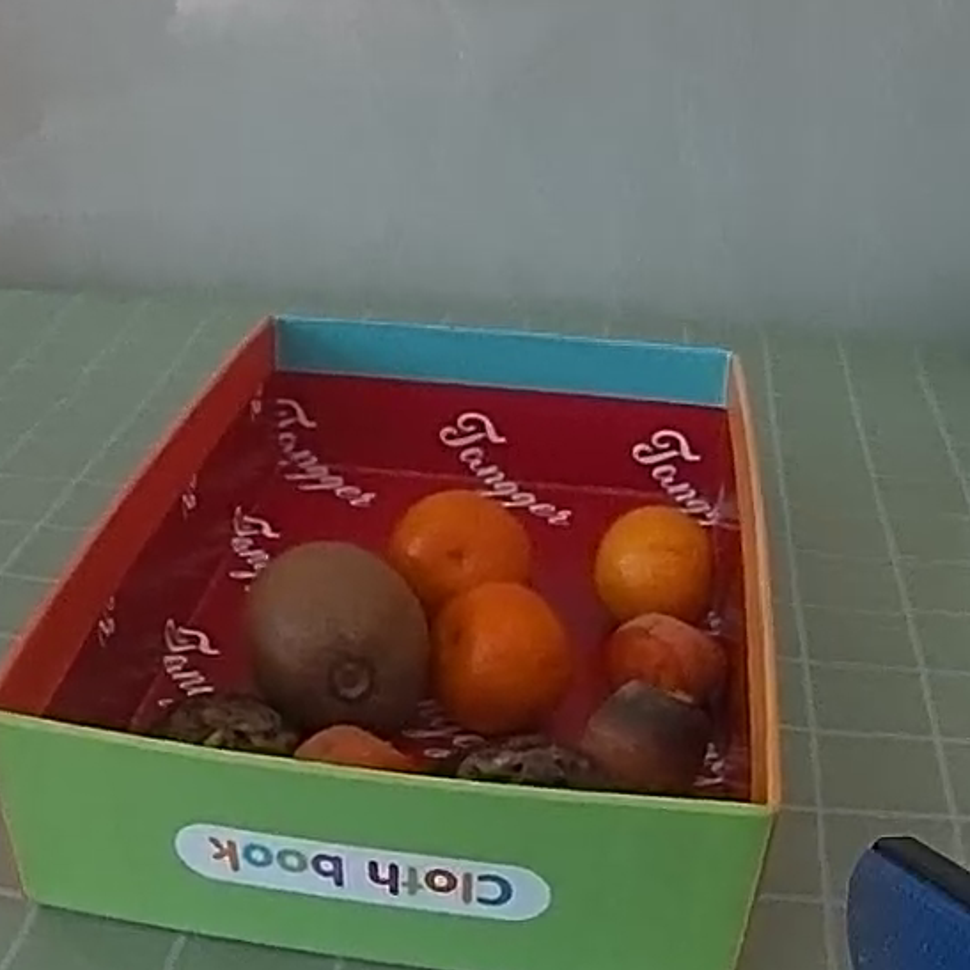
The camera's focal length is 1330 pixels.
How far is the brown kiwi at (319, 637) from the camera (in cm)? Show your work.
True span ≈ 4.5 cm
Edge pixels: (246, 636), (427, 640)
Span in pixels = √((427 - 246)² + (640 - 636)²) = 181 px
Depth = focal length × true span / span in pixels = 1330 × 4.5 / 181 = 33.1 cm
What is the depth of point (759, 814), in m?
0.240
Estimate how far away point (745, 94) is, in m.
0.589
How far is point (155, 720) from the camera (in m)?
0.354
